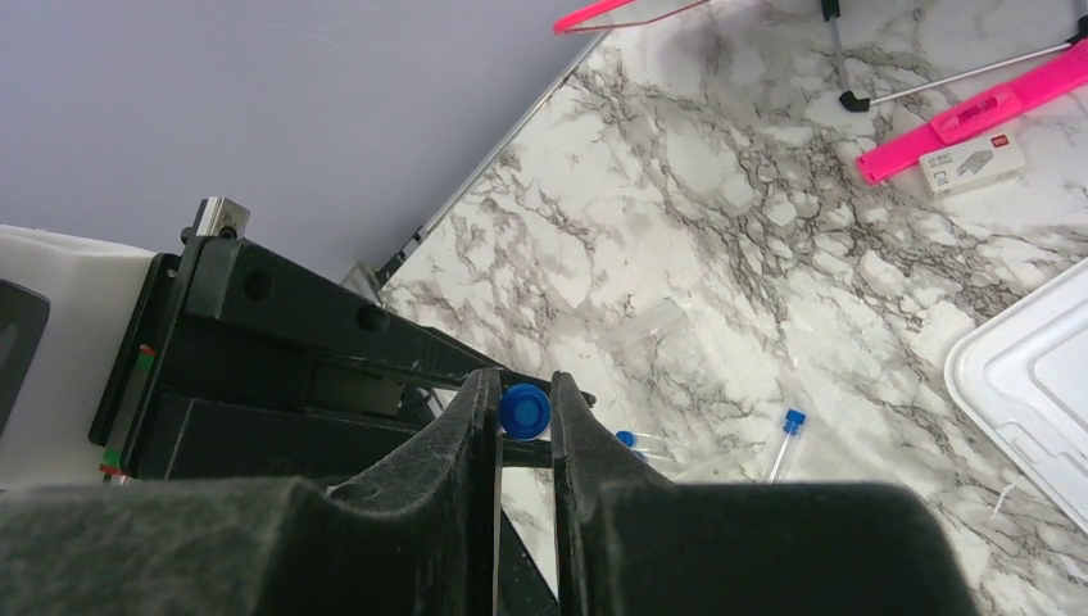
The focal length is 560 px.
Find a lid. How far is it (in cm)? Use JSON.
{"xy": [522, 404], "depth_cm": 13.2}
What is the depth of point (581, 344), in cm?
51.9
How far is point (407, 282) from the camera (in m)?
0.658
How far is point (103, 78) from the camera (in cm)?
43.9
